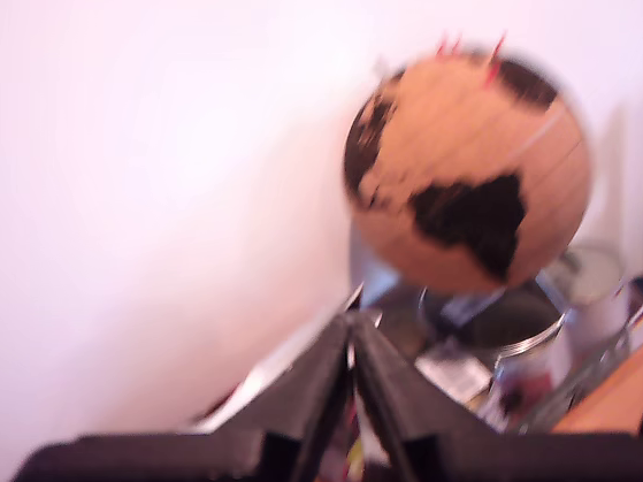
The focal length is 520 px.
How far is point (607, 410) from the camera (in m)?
0.60
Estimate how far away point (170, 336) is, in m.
0.61
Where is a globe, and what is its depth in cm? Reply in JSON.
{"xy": [468, 171], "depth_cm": 42.6}
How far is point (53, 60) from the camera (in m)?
0.47
